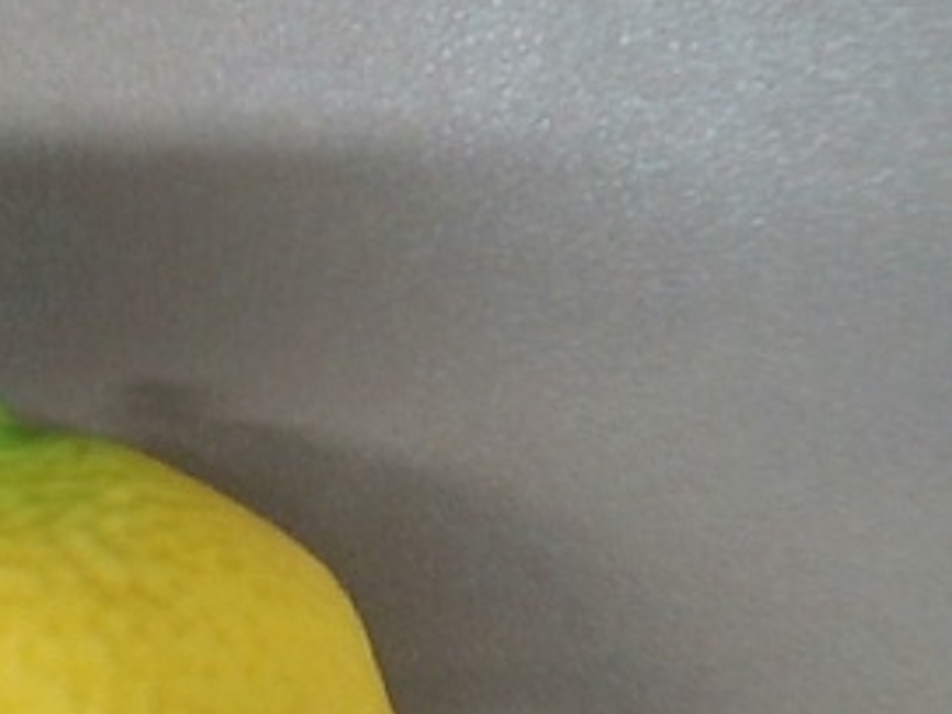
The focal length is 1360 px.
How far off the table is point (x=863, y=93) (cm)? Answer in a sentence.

Relative to the table, the height of point (x=863, y=93) is 0.0 cm.

